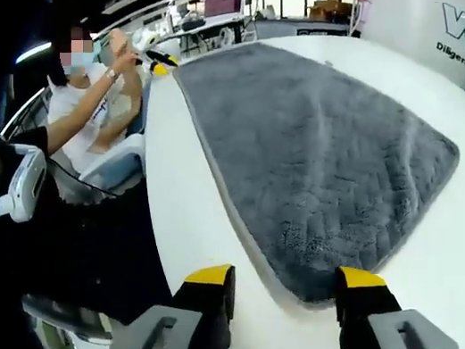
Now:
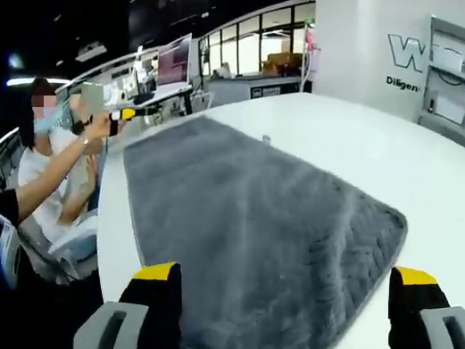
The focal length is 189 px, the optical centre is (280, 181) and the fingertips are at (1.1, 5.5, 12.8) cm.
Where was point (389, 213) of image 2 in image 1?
[444, 141]
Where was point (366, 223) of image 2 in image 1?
[426, 143]
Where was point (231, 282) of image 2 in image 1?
[312, 163]
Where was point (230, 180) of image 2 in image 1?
[300, 88]
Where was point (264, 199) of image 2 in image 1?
[336, 105]
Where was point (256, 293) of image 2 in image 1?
[337, 176]
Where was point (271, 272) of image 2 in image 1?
[350, 161]
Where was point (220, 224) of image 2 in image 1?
[292, 121]
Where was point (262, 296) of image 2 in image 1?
[343, 179]
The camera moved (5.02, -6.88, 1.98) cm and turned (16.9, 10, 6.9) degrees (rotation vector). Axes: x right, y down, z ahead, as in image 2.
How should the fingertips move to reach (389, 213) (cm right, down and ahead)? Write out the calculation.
Same point in image 1: (444, 141)
Lens distortion: too large to triangulate
Depth ≈ 24.8 cm
Right of the camera ≈ 16.5 cm
Down from the camera ≈ 4.8 cm
Offset = (right, down, depth) - fingertips = (16.5, 4.8, 24.8) - (1.1, 5.5, 12.8) = (15.4, -0.7, 12.0) cm
If I closed now, would that point be between the fingertips? no
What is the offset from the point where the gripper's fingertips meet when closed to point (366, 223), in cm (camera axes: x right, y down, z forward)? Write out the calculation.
Same point in image 1: (426, 143)
Lens distortion: too large to triangulate
Depth ≈ 23.6 cm
Right of the camera ≈ 11.8 cm
Down from the camera ≈ 5.8 cm
Offset = (right, down, depth) - fingertips = (11.8, 5.8, 23.6) - (1.1, 5.5, 12.8) = (10.7, 0.3, 10.8) cm
If I closed now, would that point be between the fingertips? no
